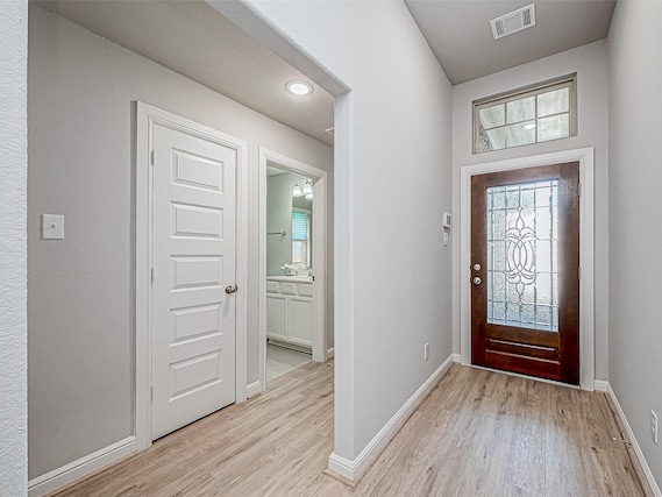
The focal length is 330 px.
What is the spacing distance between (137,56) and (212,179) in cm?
84

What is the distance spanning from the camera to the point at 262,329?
2900 mm

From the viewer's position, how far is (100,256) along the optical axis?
6.25 feet

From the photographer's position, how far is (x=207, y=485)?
170cm

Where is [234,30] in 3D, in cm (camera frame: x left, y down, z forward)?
(53, -120, 185)

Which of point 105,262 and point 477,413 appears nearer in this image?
point 105,262

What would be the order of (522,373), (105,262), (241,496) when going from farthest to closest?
(522,373)
(105,262)
(241,496)

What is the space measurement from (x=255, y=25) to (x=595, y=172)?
2.79m

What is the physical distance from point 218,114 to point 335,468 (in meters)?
2.47

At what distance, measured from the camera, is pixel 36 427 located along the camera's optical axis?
5.50ft

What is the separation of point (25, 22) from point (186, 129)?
178cm

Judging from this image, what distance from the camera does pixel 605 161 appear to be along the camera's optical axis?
256 cm

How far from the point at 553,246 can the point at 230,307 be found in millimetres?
2735

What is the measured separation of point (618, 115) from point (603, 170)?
0.53 metres

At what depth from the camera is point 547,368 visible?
9.12ft

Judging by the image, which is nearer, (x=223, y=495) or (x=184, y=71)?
(x=223, y=495)

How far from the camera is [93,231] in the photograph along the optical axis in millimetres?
1878

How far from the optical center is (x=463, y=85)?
3279mm

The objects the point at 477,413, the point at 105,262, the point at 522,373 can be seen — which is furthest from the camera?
the point at 522,373

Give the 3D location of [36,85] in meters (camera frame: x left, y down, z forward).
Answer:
(1.43, -0.79, 1.67)

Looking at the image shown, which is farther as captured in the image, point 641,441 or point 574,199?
point 574,199

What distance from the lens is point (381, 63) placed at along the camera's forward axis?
6.50 ft

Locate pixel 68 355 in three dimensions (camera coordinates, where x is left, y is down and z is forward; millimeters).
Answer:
(1358, 555, 1777)
